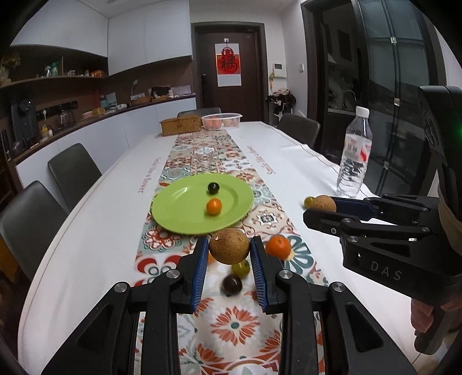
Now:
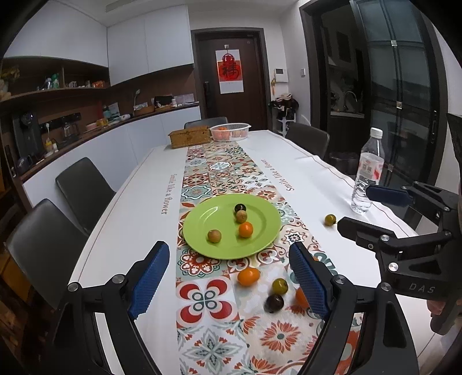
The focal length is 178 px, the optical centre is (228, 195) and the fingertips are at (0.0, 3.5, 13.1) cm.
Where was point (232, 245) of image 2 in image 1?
[197, 221]
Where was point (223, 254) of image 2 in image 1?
[186, 229]
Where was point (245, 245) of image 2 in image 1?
[211, 221]
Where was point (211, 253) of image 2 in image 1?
[175, 228]
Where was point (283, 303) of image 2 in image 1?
[241, 287]
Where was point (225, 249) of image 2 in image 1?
[190, 225]
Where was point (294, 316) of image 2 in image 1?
[254, 303]
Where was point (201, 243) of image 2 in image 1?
[167, 219]
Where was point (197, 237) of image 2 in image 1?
[165, 213]
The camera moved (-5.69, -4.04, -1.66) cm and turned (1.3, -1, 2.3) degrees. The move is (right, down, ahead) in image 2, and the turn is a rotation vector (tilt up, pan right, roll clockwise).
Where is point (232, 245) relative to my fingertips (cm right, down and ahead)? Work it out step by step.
In image 1: (197, 221)
Lens distortion: small
Without the rotation = (197, 221) rotated by (-1.3, 1, -2.3) degrees = (201, 226)
Disparity in x = 201 - 232 = -31 px
Pixels from centre = 201 - 228 = -27 px
Depth = (focal length · move right - pixels from centre · move ahead) / disparity = (178 · (-5.69) - (-27) · (-1.66)) / (-31) = (-1012.82 - 44.82) / (-31) = -1057.64 / (-31) = 34.1 cm
Right of the camera ≈ 0.6 cm
Down from the camera ≈ 9.8 cm
Offset = (right, down, depth) - fingertips = (0.6, 9.8, 34.1) - (0.0, 3.5, 13.1) = (0.6, 6.3, 21.0) cm
Is that point where the fingertips would close? no
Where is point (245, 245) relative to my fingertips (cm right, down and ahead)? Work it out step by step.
In image 1: (211, 221)
Lens distortion: small
Without the rotation = (211, 221) rotated by (-1.3, 1, -2.3) degrees = (215, 226)
Disparity in x = 215 - 245 = -30 px
Pixels from centre = 215 - 228 = -13 px
Depth = (focal length · move right - pixels from centre · move ahead) / disparity = (178 · (-5.69) - (-13) · (-1.66)) / (-30) = (-1012.82 - 21.58) / (-30) = -1034.4 / (-30) = 34.5 cm
Right of the camera ≈ 3.3 cm
Down from the camera ≈ 9.9 cm
Offset = (right, down, depth) - fingertips = (3.3, 9.9, 34.5) - (0.0, 3.5, 13.1) = (3.3, 6.4, 21.4) cm
Is that point where the fingertips would close? no
